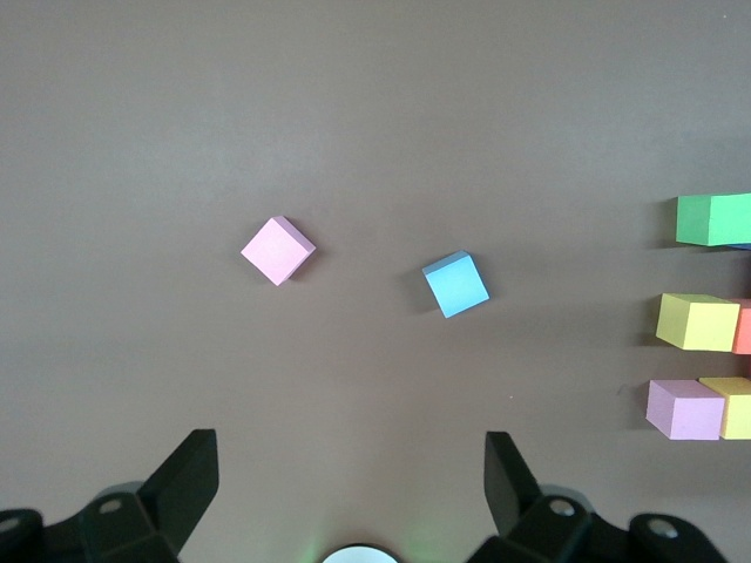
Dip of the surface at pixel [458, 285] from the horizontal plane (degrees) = 0
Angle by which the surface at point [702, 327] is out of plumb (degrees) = 89
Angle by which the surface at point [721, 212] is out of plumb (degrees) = 89
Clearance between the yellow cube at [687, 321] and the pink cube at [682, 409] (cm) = 6
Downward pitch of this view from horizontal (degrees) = 80
